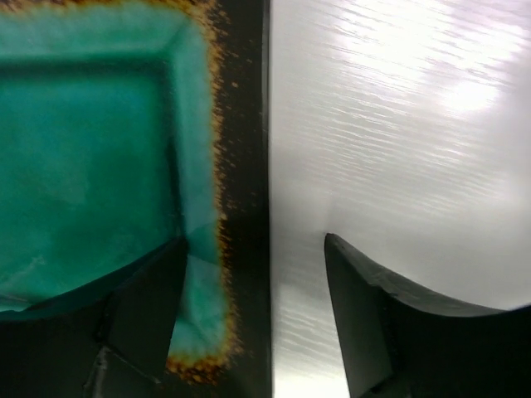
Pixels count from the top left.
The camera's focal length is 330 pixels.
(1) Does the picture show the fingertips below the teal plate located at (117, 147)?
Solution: Yes.
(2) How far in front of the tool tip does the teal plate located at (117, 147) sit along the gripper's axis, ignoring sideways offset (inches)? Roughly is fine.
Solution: 1 inch forward.
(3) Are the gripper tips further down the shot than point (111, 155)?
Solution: Yes.
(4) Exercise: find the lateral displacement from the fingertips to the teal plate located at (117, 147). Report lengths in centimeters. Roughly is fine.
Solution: I'd say 6 centimeters to the left.
